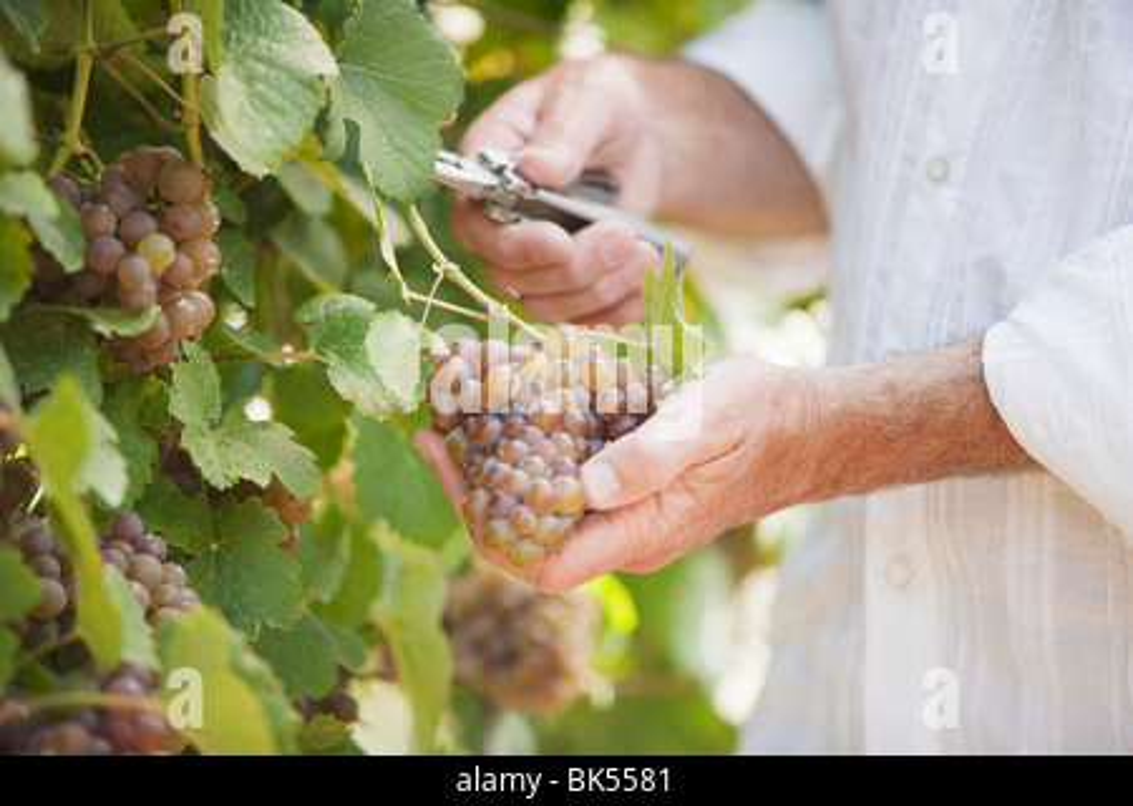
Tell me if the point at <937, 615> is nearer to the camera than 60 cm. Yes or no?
No.
